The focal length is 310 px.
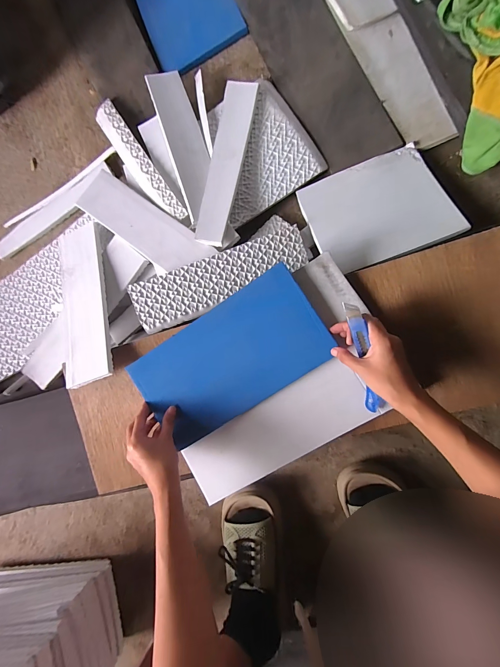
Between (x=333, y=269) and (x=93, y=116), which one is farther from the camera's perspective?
(x=93, y=116)

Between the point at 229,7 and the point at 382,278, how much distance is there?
557 mm

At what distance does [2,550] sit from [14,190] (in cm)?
72.8

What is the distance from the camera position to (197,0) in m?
0.551

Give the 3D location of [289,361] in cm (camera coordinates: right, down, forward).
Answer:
(5.6, 4.0, 43.7)

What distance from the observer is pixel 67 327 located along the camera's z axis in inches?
20.34

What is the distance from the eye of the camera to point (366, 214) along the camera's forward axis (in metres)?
0.474

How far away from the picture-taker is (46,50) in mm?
600

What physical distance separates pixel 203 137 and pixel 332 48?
260 millimetres

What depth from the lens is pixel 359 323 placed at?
0.375m

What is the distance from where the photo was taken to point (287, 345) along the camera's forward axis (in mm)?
435

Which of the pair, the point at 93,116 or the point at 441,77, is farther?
the point at 93,116

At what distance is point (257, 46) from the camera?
20.92 inches

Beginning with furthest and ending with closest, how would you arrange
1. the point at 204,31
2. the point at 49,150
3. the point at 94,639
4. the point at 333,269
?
the point at 49,150 → the point at 204,31 → the point at 94,639 → the point at 333,269

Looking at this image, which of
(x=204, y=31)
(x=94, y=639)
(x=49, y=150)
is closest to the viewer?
(x=94, y=639)

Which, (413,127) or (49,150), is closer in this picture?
(413,127)

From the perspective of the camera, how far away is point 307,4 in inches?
20.36

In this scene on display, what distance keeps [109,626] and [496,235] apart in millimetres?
865

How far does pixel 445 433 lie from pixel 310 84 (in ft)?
1.873

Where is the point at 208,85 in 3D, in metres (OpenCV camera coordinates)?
(-0.077, -0.457, 0.562)

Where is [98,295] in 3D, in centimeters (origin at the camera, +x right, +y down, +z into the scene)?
(-24.9, -6.3, 50.3)

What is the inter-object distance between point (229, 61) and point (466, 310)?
58.7 cm

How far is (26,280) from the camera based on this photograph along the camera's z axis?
0.595 metres
